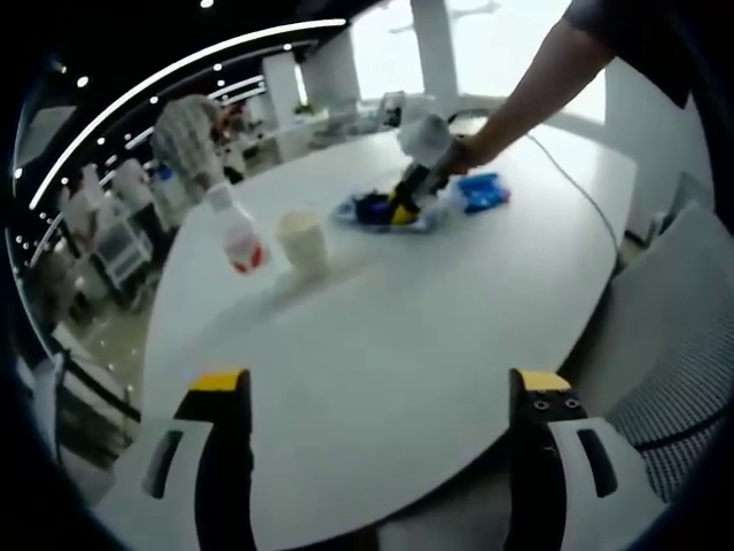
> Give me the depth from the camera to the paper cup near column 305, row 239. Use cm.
30.5 cm
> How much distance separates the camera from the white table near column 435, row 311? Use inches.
10.8 in
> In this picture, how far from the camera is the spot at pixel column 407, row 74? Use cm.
263.3 cm
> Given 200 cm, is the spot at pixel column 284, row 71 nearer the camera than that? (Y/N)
N
